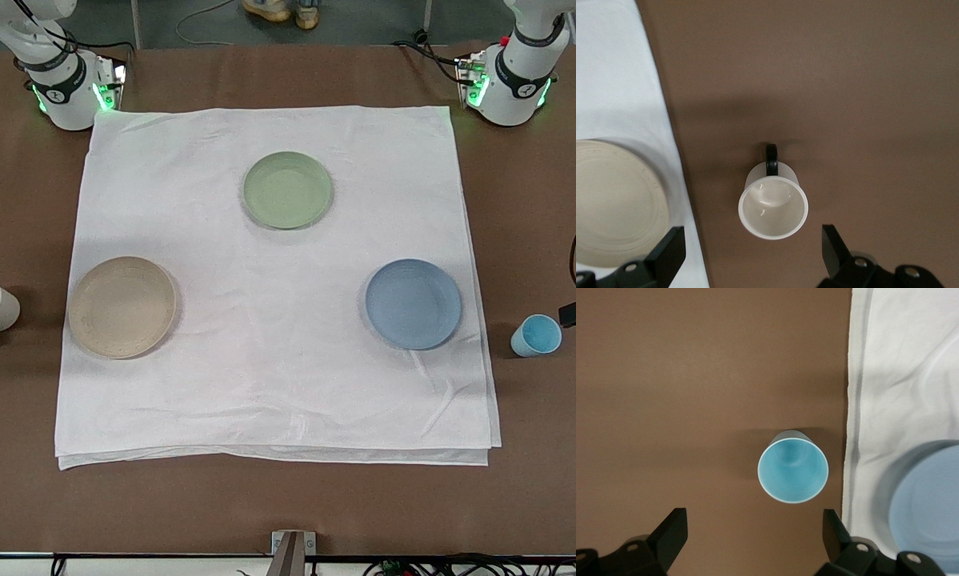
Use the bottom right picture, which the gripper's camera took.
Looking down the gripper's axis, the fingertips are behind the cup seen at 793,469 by 16 cm.
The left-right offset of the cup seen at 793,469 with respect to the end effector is 4 cm to the right.
